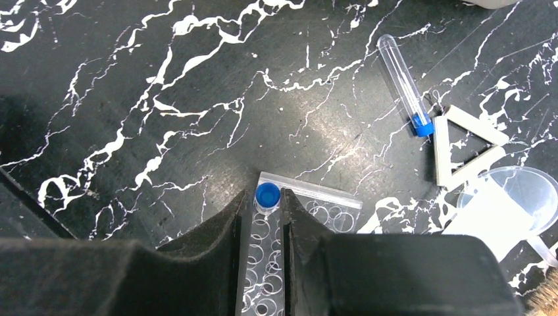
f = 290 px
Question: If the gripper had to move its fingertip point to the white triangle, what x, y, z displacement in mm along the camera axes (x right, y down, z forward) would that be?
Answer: (141, -2, 73)

